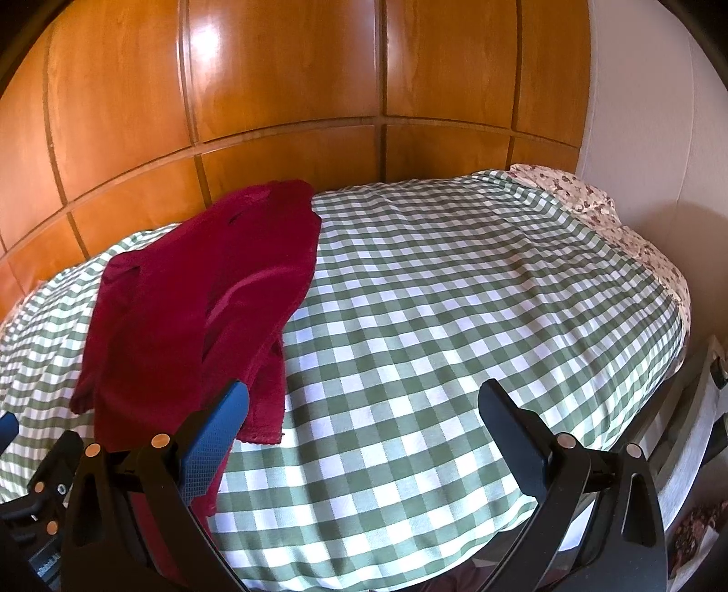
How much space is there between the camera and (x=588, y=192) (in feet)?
1.94

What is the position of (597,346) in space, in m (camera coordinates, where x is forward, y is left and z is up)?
(0.237, -0.269, -0.050)

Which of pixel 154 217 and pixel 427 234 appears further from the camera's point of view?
pixel 154 217

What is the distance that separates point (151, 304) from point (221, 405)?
218mm

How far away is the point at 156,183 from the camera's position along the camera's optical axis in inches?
20.25

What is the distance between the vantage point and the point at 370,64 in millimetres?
464

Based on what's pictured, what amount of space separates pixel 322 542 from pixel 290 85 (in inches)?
28.52

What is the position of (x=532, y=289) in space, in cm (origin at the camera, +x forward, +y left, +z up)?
(30.8, -21.1, 1.7)

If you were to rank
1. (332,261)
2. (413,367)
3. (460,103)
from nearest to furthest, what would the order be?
(413,367) < (332,261) < (460,103)

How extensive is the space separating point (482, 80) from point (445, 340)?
0.71m

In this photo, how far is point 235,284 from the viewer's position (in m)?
0.23

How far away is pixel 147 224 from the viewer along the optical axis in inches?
22.39

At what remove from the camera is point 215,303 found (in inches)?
8.53

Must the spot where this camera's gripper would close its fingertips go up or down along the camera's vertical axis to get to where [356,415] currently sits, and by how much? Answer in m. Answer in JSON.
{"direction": "down", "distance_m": 0.048}

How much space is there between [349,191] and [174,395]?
49.9cm

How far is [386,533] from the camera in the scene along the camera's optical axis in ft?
0.45

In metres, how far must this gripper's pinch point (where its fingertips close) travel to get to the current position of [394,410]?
0.09

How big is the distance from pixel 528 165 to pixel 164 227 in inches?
39.84

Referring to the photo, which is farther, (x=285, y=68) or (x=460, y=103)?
(x=460, y=103)

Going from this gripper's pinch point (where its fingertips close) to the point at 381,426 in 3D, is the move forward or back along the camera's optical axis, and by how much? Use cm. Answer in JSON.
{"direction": "forward", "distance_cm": 6.4}

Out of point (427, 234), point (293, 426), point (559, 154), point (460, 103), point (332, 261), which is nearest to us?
point (293, 426)

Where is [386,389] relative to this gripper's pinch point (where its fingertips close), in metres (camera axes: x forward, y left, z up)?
(0.087, -0.017, -0.032)

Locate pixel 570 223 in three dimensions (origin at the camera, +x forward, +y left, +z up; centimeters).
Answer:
(45.9, -43.6, 16.7)

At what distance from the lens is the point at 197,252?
0.28 meters

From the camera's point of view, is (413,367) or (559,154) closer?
(413,367)

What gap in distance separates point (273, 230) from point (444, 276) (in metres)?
0.21

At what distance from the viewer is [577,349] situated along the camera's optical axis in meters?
0.24
